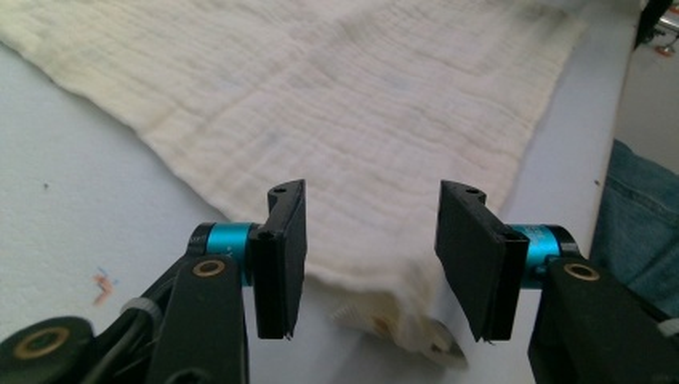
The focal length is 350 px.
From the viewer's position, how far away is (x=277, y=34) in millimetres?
216

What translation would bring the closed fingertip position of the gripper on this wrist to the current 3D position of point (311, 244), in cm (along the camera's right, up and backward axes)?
(-2.1, -1.3, -2.6)

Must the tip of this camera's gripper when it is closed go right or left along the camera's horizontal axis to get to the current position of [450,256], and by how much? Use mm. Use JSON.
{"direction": "right", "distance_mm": 20}

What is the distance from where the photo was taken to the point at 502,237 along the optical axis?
0.236ft

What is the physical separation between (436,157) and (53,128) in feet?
0.59

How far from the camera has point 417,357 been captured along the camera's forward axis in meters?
0.12

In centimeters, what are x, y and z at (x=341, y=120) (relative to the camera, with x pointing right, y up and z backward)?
(0.1, 3.7, -18.1)

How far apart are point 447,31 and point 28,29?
0.833ft

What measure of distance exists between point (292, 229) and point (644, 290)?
289 millimetres

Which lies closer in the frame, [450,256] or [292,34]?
[450,256]

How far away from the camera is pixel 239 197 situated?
14.8 centimetres

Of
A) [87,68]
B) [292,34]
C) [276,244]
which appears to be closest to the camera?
[276,244]

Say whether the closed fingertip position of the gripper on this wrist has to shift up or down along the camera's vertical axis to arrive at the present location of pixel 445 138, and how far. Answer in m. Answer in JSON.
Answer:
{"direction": "up", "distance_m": 0.036}

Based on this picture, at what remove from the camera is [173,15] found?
8.46 inches

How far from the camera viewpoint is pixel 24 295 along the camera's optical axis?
0.381 ft

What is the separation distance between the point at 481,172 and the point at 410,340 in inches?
3.63

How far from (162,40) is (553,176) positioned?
0.749 ft

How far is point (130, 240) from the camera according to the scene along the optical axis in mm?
131

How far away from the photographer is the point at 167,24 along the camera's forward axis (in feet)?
0.69

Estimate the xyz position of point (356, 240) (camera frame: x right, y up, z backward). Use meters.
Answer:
(0.007, -0.020, -0.143)

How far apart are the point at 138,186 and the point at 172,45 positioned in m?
0.10

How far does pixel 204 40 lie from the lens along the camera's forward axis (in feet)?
0.67

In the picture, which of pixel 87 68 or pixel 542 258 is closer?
pixel 542 258

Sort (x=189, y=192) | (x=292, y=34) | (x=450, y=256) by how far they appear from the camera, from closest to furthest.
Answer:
(x=450, y=256)
(x=189, y=192)
(x=292, y=34)

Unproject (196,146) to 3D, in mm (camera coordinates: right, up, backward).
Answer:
(-66, 21, -160)

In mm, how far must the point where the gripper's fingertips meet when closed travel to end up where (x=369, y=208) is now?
39

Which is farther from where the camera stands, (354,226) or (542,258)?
(354,226)
